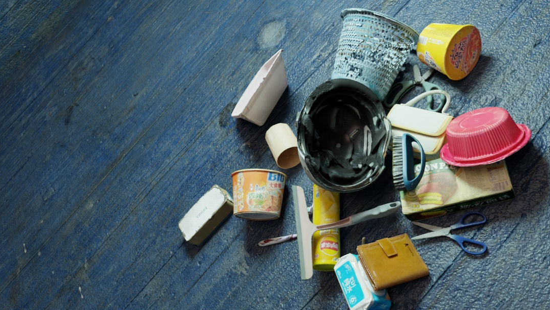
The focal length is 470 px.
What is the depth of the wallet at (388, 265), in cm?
101.8
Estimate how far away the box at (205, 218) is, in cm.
134.8
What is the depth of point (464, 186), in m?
1.01
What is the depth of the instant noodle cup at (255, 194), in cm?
124.2
